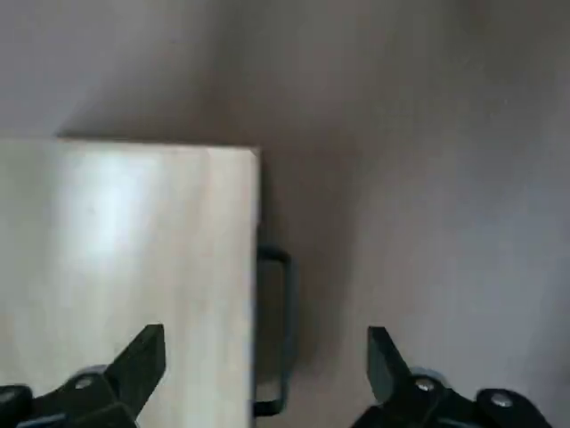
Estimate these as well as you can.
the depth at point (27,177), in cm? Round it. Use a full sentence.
The z-distance from the camera to point (27,177) is 23 centimetres.
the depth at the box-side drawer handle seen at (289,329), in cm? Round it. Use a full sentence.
The z-distance from the camera to the box-side drawer handle seen at (289,329) is 49 centimetres.
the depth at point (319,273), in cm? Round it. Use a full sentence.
The z-distance from the camera to point (319,273) is 47 centimetres.
